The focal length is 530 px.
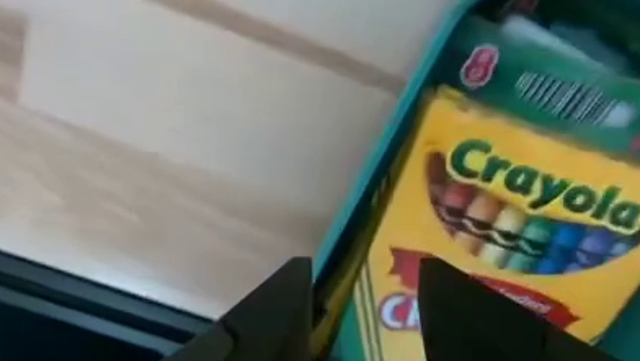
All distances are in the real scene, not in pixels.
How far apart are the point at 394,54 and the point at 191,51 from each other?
0.062 meters

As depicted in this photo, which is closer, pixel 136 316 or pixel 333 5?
pixel 333 5

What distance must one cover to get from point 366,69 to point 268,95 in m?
0.032

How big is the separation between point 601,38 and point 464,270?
2.99 inches

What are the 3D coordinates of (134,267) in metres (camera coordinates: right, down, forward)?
(-0.067, 0.032, 0.192)

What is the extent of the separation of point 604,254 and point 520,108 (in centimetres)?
4.6

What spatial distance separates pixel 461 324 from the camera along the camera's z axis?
80 millimetres

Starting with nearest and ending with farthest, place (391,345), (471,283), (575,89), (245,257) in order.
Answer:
(471,283) < (575,89) < (391,345) < (245,257)

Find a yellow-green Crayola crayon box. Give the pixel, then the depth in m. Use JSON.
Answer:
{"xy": [544, 218], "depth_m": 0.139}

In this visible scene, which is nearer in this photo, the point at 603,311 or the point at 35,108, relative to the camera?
the point at 603,311

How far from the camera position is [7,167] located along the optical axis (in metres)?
0.178

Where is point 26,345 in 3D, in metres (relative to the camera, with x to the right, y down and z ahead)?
(-0.115, 0.065, 0.205)

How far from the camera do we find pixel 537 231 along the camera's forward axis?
0.140 m

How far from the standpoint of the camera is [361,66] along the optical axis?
0.165 m

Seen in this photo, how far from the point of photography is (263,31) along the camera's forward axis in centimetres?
16.1

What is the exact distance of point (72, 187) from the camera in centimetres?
18.0

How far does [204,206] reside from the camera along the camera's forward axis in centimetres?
18.3

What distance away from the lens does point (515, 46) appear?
13.3cm
